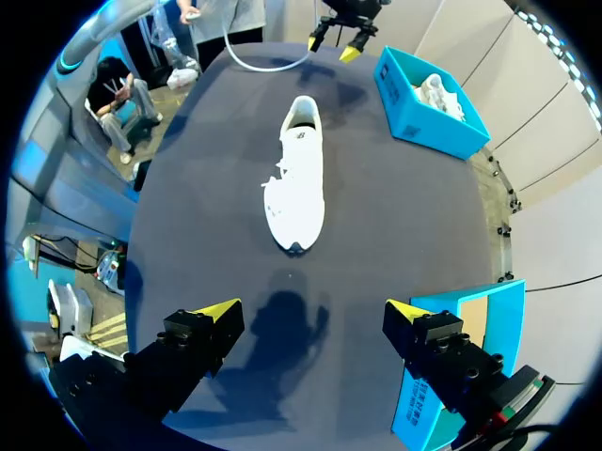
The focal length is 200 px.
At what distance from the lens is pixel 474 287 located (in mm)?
387

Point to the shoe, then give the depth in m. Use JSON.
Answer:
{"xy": [298, 179], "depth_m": 0.308}

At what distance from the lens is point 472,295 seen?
0.762 feet

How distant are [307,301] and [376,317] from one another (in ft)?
0.460

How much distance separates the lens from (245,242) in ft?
1.160

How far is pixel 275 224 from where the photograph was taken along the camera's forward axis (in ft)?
1.053

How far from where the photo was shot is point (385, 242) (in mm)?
386

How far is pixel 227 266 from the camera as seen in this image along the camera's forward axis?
338 millimetres

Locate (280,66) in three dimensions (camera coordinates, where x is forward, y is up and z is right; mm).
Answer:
(510, 580, -119)

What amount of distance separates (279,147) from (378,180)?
235 millimetres

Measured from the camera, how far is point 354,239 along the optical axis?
1.248ft

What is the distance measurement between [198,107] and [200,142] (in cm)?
16.0

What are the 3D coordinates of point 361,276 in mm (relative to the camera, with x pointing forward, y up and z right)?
(363, -87, 89)

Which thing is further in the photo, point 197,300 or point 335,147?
point 335,147

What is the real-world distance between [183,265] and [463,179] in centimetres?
76.2

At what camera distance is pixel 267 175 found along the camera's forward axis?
0.393 meters

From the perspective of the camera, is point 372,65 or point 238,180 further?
point 372,65

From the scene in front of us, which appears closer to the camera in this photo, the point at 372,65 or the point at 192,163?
the point at 192,163
